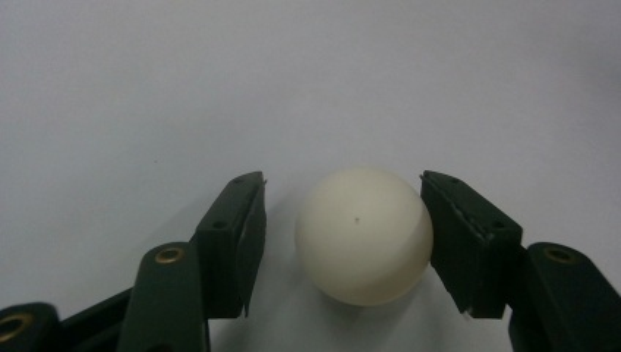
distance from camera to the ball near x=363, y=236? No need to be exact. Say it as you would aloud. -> eighty-one millimetres
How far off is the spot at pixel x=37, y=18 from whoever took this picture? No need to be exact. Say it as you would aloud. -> one hundred sixty-five millimetres
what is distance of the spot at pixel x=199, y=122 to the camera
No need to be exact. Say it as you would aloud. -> one hundred thirty-nine millimetres
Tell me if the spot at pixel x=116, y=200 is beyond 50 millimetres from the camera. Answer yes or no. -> yes
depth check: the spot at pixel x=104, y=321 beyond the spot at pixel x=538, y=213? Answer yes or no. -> no
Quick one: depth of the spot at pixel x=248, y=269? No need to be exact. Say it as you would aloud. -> seventy-six millimetres
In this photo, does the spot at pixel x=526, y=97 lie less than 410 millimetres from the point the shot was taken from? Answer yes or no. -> yes
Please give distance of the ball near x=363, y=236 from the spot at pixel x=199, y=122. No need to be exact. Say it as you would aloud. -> ninety-three millimetres
